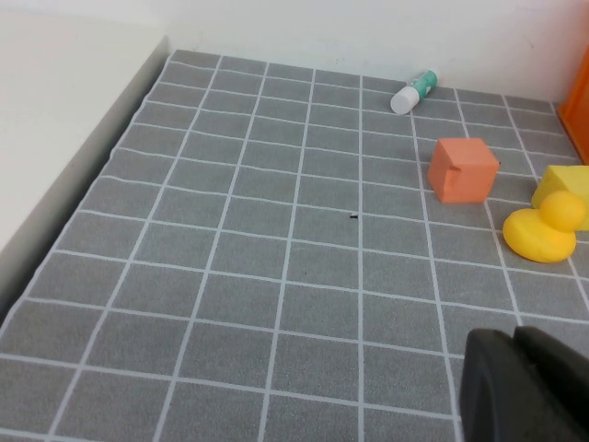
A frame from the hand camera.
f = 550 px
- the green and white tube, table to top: 19 mm
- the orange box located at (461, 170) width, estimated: 52 mm
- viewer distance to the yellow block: 398 mm
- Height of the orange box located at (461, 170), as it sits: 37 mm
